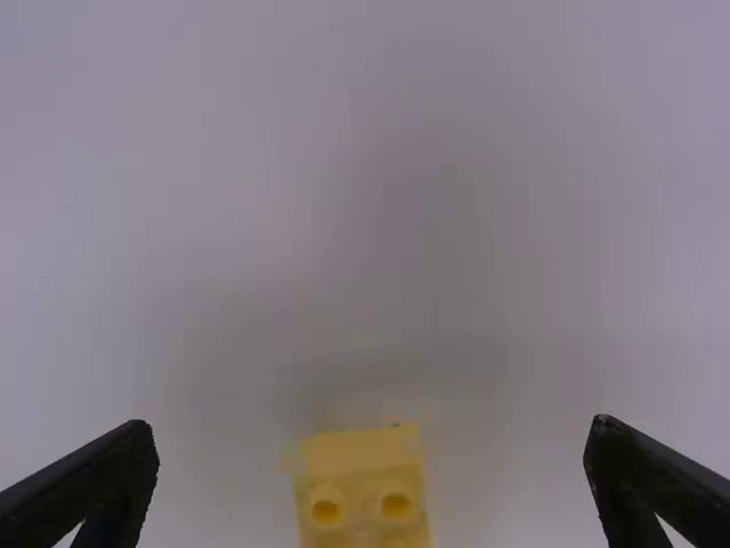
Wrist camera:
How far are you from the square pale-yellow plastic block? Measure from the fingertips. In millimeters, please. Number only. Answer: 12
